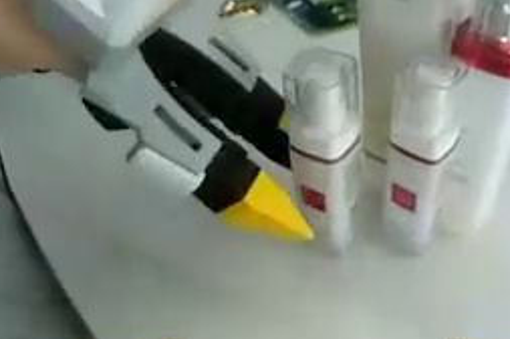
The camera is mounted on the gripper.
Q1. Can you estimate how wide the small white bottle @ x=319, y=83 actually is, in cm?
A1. 3 cm

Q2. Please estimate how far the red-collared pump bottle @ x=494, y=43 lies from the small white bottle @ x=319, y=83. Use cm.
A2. 8 cm

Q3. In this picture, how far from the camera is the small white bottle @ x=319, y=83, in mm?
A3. 171 mm

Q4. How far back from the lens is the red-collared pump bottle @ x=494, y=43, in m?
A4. 0.17 m

